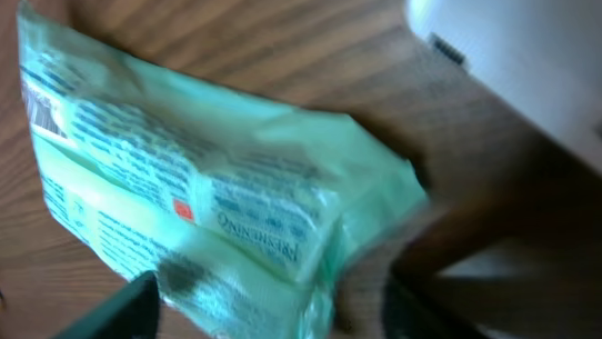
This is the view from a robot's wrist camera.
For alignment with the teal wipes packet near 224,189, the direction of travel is left.
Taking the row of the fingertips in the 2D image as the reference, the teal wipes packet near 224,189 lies above it.
